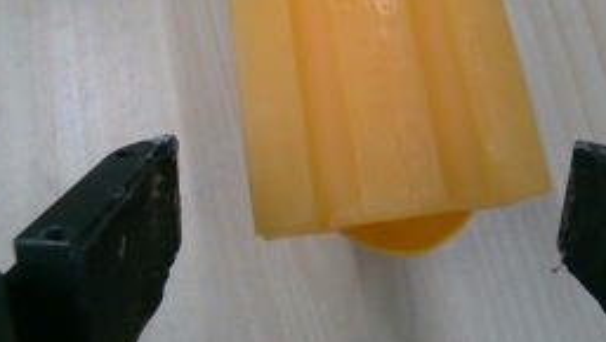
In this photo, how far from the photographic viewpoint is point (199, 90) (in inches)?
8.46

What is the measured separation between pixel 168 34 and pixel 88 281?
0.566ft

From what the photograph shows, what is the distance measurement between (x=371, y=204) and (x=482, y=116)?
1.35 inches

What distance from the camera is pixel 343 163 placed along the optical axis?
0.12 metres

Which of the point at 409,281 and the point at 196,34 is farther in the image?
the point at 196,34

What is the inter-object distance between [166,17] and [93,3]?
34 mm

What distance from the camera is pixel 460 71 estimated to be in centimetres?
12.4

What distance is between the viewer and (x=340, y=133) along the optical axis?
122 mm

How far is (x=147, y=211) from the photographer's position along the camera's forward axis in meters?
0.08

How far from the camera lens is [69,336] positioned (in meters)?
0.07

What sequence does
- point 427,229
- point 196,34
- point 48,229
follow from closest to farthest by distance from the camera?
point 48,229, point 427,229, point 196,34

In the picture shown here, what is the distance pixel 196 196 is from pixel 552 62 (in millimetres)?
160

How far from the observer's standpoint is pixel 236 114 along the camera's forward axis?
8.36 inches

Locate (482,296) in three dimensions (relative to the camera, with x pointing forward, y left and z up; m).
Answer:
(0.198, -0.068, -0.047)

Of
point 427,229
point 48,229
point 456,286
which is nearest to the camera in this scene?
point 48,229

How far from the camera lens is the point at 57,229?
67 mm

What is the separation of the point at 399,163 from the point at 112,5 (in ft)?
0.54

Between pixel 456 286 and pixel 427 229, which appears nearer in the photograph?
pixel 427 229

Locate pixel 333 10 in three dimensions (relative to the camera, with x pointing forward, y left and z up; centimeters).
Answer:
(12.8, -0.8, 4.1)

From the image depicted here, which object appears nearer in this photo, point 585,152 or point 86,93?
point 585,152

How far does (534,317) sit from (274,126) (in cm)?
13.6

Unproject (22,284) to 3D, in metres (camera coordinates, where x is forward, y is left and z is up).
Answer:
(0.066, 0.035, -0.014)

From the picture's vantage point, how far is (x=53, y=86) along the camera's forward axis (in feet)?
0.71
